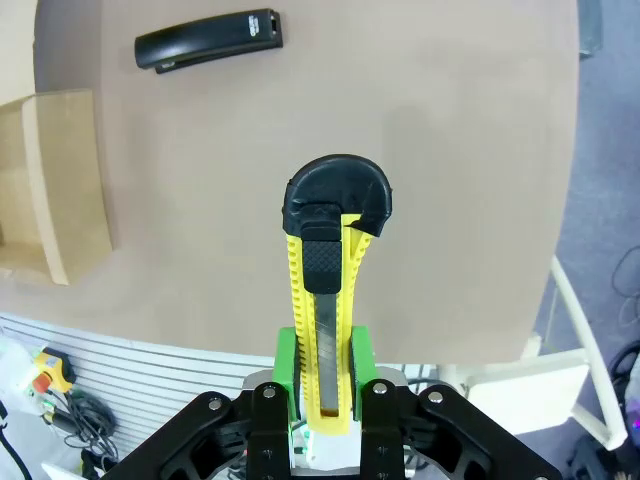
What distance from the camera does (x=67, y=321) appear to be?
420mm

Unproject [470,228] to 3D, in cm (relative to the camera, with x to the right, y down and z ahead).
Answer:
(14.0, -1.7, 31.9)

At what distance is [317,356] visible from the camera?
0.463 feet

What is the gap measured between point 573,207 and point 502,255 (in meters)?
1.162

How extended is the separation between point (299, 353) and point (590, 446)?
2615 millimetres

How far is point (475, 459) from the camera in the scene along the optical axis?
0.081 m

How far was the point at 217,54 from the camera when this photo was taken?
27.1 cm

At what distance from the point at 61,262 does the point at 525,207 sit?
0.438 meters

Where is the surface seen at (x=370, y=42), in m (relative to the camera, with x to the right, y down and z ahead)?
(0.041, -0.168, 0.264)

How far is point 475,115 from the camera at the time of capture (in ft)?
0.915

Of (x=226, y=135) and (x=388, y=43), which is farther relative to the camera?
(x=226, y=135)

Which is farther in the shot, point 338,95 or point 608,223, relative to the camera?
point 608,223

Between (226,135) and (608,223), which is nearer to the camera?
(226,135)

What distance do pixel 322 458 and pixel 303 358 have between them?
0.457m

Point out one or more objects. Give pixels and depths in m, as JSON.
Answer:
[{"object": "stapler", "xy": [208, 41], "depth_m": 0.236}, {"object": "box", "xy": [60, 180], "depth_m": 0.270}, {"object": "knife", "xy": [325, 281], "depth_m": 0.123}]

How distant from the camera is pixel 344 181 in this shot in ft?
0.382

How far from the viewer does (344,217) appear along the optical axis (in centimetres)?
12.1

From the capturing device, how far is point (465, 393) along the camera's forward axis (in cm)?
58.5
